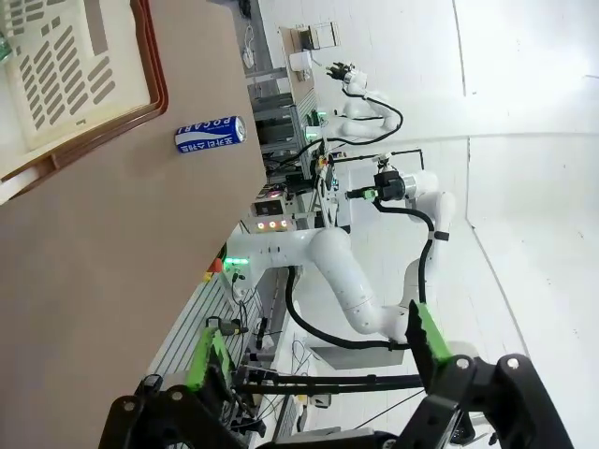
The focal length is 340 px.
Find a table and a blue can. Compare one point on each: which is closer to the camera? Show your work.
Table: pixel (112, 281), depth ≈ 43.1 cm
Blue can: pixel (210, 134), depth ≈ 59.1 cm
Compare the depths: 43.1 < 59.1
Answer: table
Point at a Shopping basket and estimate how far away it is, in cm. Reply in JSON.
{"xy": [154, 84], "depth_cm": 23.9}
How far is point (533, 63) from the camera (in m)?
2.875
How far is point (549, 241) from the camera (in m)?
3.359
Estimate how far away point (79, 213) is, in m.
0.375
